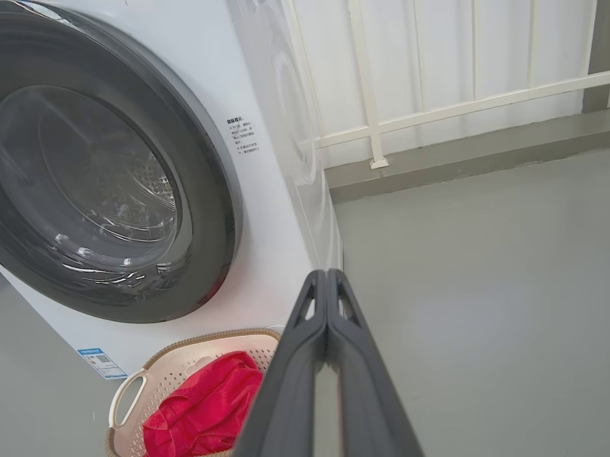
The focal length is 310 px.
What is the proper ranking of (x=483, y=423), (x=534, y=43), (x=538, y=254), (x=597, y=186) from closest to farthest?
(x=483, y=423) < (x=538, y=254) < (x=597, y=186) < (x=534, y=43)

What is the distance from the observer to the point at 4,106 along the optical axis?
0.446m

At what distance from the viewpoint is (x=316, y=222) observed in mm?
626

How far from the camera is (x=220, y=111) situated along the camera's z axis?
0.416m

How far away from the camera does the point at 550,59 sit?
1179 mm

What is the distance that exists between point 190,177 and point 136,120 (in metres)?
0.092

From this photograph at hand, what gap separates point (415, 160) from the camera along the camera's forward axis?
1.341 m

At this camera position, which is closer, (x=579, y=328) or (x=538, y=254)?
(x=579, y=328)

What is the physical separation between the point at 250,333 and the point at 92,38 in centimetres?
49.4

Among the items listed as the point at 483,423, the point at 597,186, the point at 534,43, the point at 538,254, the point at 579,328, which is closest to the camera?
the point at 483,423

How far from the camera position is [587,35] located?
111.9cm

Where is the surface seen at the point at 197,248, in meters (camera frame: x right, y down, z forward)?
(-0.165, 0.031, 0.482)

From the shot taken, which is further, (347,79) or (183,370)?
(347,79)

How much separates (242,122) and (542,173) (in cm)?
114.7

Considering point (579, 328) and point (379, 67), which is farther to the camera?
point (379, 67)

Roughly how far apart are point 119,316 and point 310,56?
115.1 cm

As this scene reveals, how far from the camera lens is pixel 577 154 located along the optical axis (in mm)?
1137

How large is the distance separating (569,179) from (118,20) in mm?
1271

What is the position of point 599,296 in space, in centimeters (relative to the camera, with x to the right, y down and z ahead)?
(61.0, 14.0, 60.0)

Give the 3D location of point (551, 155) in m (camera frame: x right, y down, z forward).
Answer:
(0.920, -0.274, 1.142)

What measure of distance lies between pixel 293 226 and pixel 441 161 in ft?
3.228

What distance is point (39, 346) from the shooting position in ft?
3.361

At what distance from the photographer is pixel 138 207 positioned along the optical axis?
0.543m
